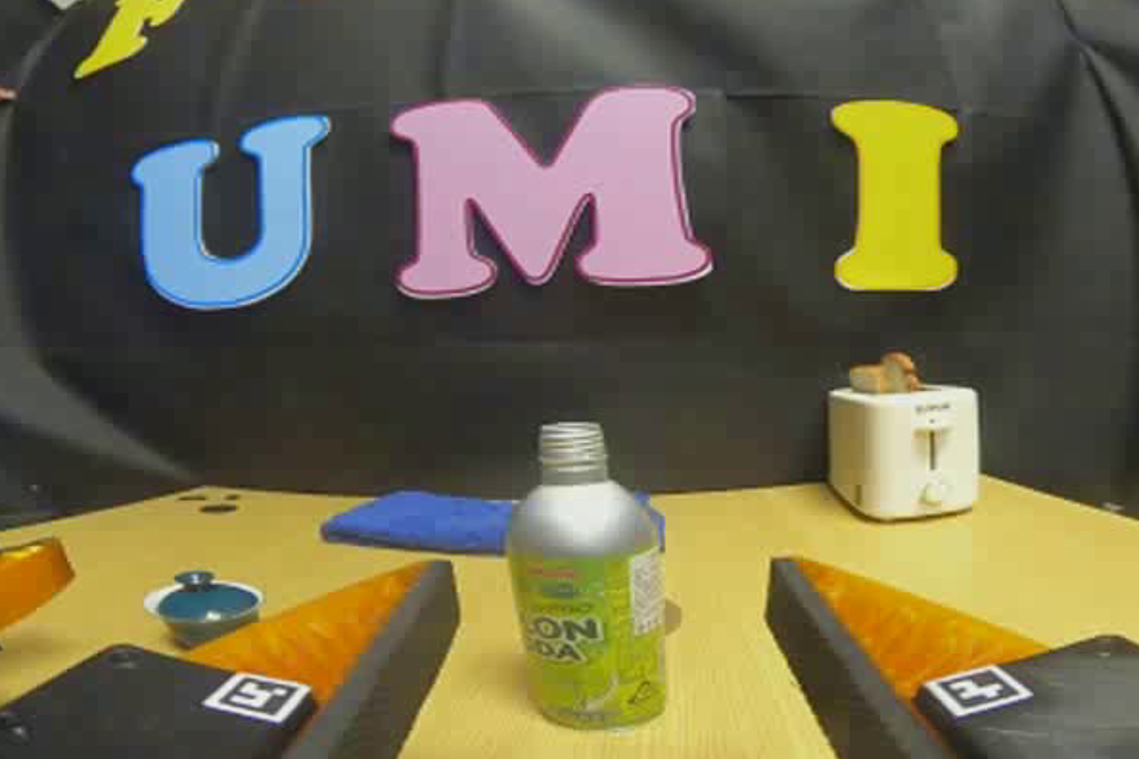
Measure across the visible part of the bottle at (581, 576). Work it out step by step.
Actual size: about 6.4 cm
Edge pixels: (510, 581), (663, 571)
Apparent size = sqrt((663 - 510)^2 + (581 - 571)^2) = 153 px
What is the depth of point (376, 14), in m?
0.673
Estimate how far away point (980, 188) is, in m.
0.676
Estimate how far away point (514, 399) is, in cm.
74.8
